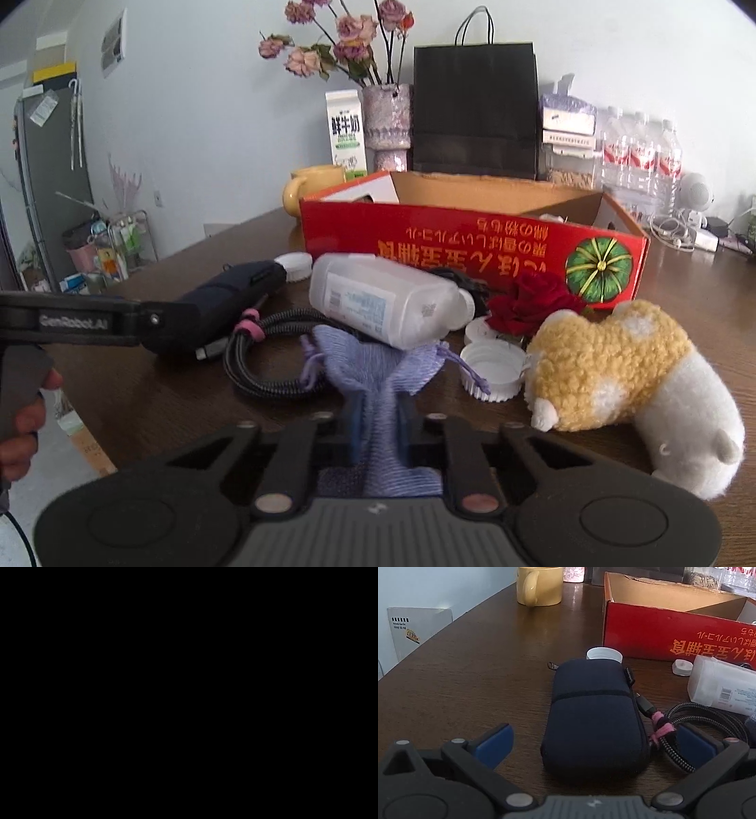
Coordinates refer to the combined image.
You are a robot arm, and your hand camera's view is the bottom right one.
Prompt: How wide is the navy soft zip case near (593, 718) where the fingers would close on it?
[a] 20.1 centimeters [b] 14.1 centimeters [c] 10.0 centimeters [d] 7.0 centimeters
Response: [d]

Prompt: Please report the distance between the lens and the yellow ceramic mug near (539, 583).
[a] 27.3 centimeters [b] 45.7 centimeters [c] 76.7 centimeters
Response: [b]

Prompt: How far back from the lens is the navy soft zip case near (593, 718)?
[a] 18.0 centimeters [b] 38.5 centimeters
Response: [a]

